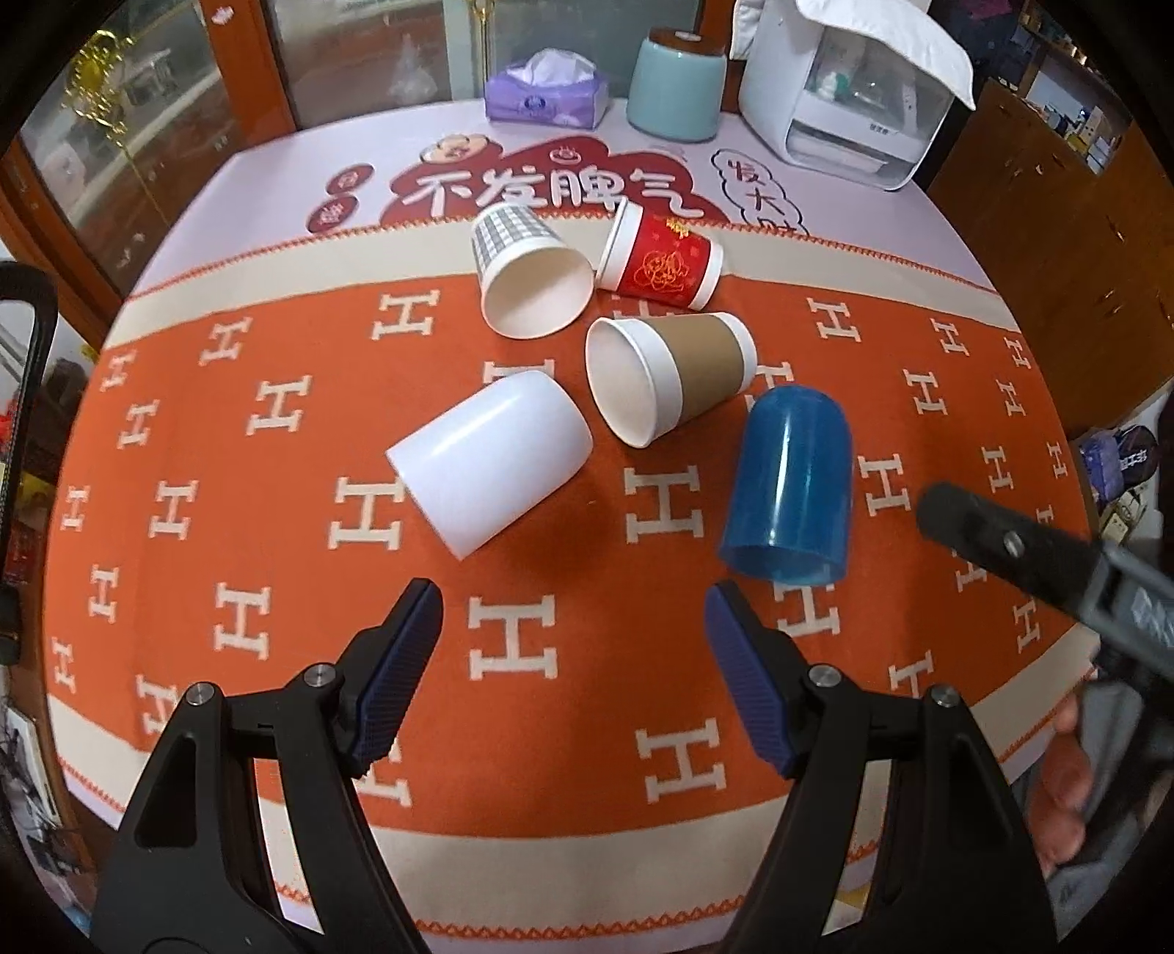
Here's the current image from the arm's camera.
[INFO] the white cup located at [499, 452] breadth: 6 cm
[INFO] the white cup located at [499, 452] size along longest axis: 9 cm
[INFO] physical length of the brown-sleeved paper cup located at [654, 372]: 10 cm
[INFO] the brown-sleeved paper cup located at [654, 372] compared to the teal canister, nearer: the brown-sleeved paper cup
